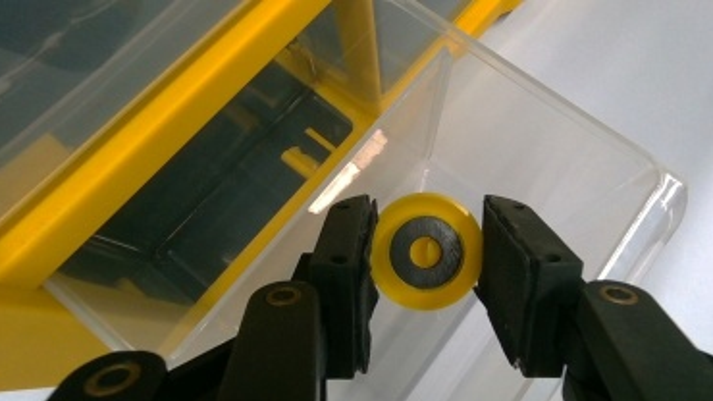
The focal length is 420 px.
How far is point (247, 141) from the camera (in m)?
0.20
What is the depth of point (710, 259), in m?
0.20
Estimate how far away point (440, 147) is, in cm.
18.9
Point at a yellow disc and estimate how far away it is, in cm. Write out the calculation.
Position in the image: (430, 209)
Endpoints: (425, 193), (425, 309)
Size in pixels = 309 - 193 = 116 px
Real size ≈ 2.6 cm
Distance from the camera = focal length × real size / size in pixels = 420 × 2.6 / 116 = 9.4 cm
